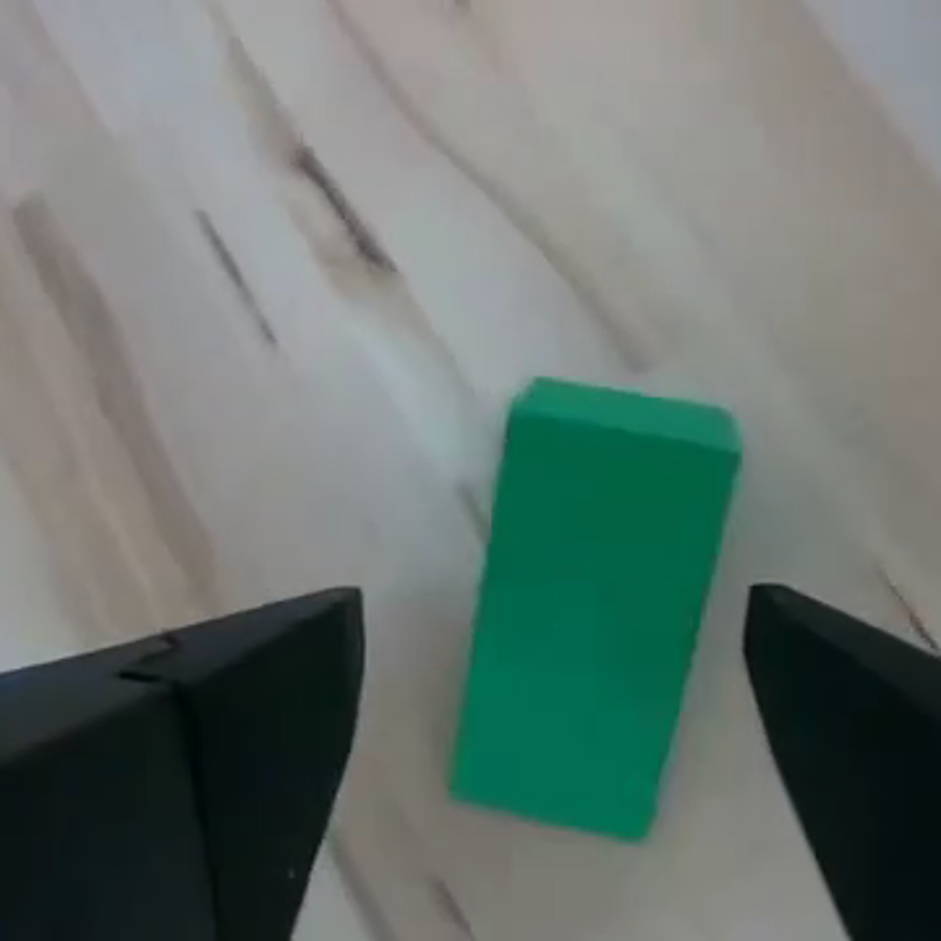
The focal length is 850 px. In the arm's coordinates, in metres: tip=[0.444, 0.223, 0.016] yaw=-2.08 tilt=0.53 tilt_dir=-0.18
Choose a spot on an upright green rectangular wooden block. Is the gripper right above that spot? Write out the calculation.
Upright green rectangular wooden block: pixel (592, 607)
Where the gripper would land: (560, 626)
Offset right in the image ≈ 0.004 m
Offset up in the image ≈ 0.002 m
Image right, in the arm's axes = (cos(yaw), sin(yaw)) = (cos(-2.08), sin(-2.08)) = (-0.487, -0.873)
Image up, in the arm's axes = (-sin(yaw), cos(yaw)) = (0.873, -0.487)
Move = offset right × image right + offset up × image up = 0.004 × (-0.487, -0.873) + 0.002 × (0.873, -0.487) = (0.000, -0.004) m
Goal = tip + move = (0.444, 0.223) + (0.000, -0.004) = (0.444, 0.219) m
Distance to move = √(0.000² + (-0.004)²) = 0.004 m
Lined up (within 0.02 m)? 0.004 < 0.02, so yes
